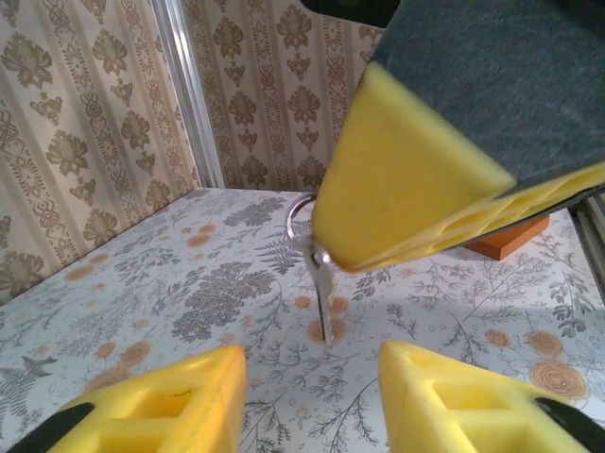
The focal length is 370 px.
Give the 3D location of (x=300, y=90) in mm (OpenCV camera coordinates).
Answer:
(-11, -260, 696)

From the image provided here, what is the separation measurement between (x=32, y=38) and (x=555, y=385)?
747 millimetres

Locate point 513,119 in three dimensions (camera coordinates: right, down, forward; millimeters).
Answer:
(35, -18, 61)

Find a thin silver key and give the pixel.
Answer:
(322, 302)

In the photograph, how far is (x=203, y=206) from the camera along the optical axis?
2.413 feet

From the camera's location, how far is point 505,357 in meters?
0.322

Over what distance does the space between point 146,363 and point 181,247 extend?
24.5 centimetres

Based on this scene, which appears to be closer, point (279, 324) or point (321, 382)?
point (321, 382)

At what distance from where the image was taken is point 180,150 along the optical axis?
2.614ft

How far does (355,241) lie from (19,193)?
0.613 m

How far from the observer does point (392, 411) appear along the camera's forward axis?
8.1cm

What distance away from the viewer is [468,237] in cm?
9.3

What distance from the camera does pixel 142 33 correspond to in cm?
68.5

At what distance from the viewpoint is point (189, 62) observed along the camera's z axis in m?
0.750

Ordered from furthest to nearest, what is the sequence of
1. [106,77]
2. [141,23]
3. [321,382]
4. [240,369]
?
[141,23]
[106,77]
[321,382]
[240,369]

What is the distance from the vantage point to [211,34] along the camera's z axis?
2.342 ft

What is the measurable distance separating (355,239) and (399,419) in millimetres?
38

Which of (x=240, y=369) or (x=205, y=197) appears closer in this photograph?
(x=240, y=369)
